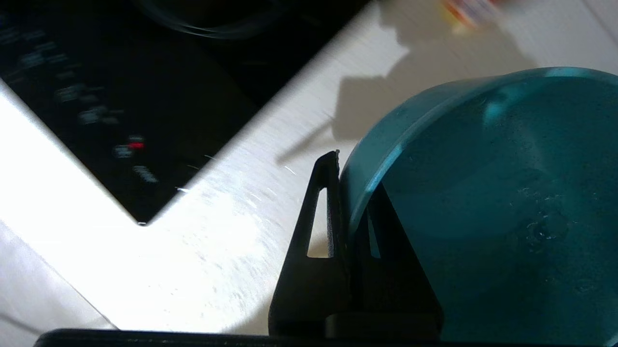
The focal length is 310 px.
In this picture, how far from the camera is the spot at pixel (229, 78) (millimeters)? about 331 millimetres
What distance separates the spot at pixel (245, 315) from the blue bowl at (483, 202) (millimeters)? about 287 millimetres
Looking at this photo, what's the depth of the blue bowl at (483, 202) (millimeters)? about 164 millimetres
Distance, the spot at pixel (601, 39) to the spot at pixel (366, 18) (millimeters)? about 261 millimetres
Camera-to-spot at pixel (366, 18) range (millimeters)? about 327 millimetres
